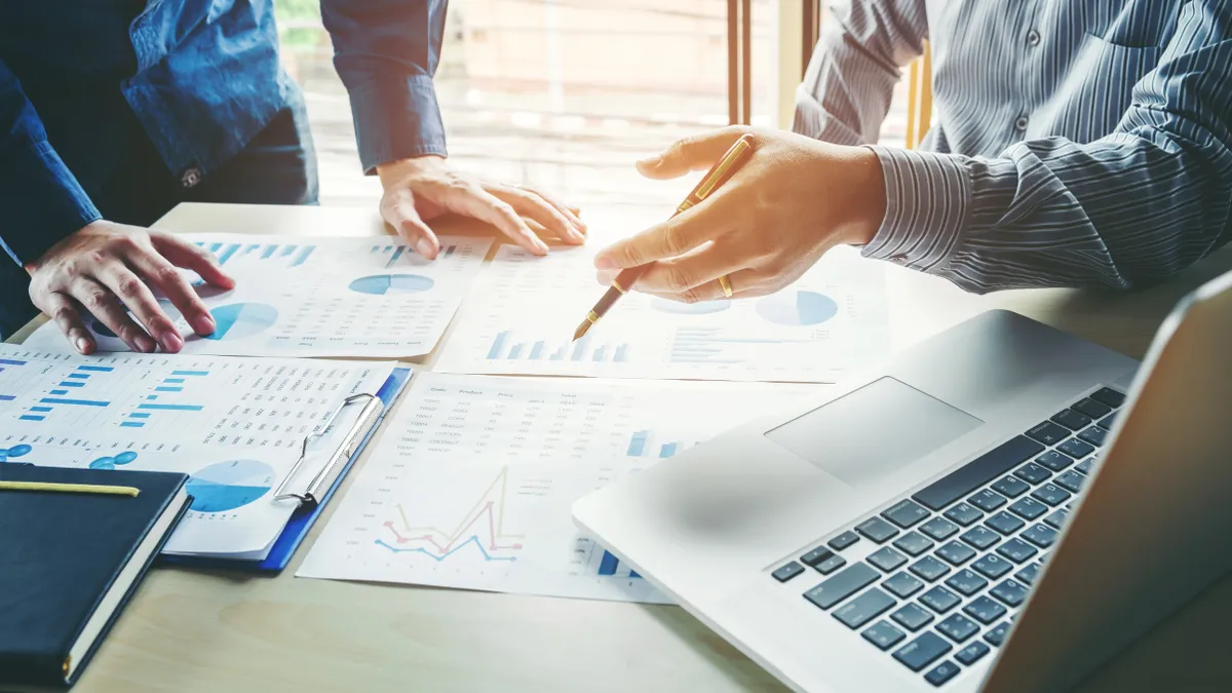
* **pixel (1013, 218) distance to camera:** 88.4 centimeters
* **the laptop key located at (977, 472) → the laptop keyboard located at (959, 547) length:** 6.7 centimeters
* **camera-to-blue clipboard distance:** 75.7 centimeters
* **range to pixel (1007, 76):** 111.4 centimeters
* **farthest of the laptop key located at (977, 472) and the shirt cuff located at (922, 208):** the shirt cuff
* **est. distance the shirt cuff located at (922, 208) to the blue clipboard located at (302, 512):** 42.7 centimeters
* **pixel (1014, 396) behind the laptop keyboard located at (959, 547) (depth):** 12.2 centimeters
